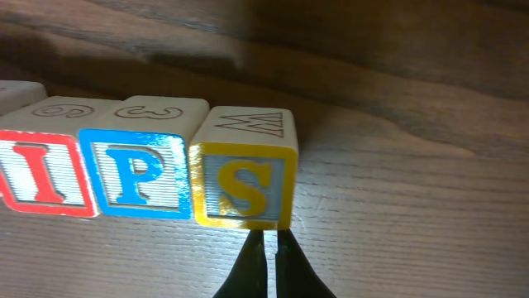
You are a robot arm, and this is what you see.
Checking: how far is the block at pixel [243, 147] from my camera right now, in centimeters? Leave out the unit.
7.2
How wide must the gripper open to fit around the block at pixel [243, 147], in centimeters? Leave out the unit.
2.9
